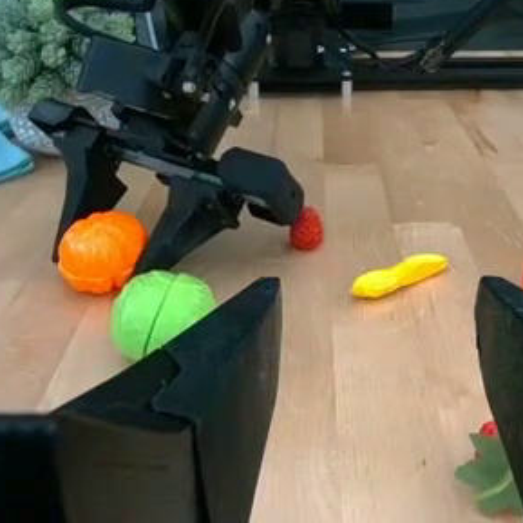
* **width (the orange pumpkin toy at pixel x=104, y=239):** 4 cm.
